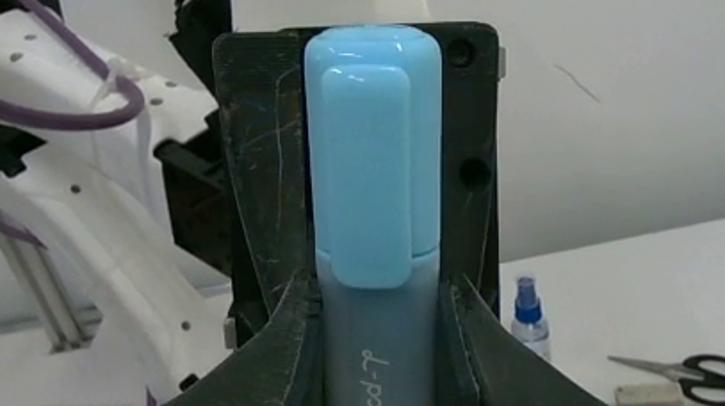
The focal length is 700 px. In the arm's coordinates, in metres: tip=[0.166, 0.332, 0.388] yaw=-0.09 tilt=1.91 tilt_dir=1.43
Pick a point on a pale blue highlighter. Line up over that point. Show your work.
Pale blue highlighter: pixel (373, 81)
Where the gripper would land: below the picture
Offset right in the picture ≈ 0.007 m
Offset up in the picture ≈ -0.009 m (measured in the arm's xy plane; from this camera angle, the point appears above the landing spot)
Picture right, in the arm's axes = (cos(yaw), sin(yaw)) = (cos(-0.09), sin(-0.09)) = (0.996, -0.090)
Picture up, in the arm's axes = (-sin(yaw), cos(yaw)) = (0.090, 0.996)
Move = offset right × picture right + offset up × picture up = 0.007 × (0.996, -0.090) + (-0.009) × (0.090, 0.996) = (0.006, -0.010) m
Goal = tip + move = (0.166, 0.332) + (0.006, -0.010) = (0.172, 0.322) m
Distance to move = √(0.006² + (-0.010)²) = 0.012 m
Lined up already (within 0.02 m)? 0.012 < 0.02, so yes
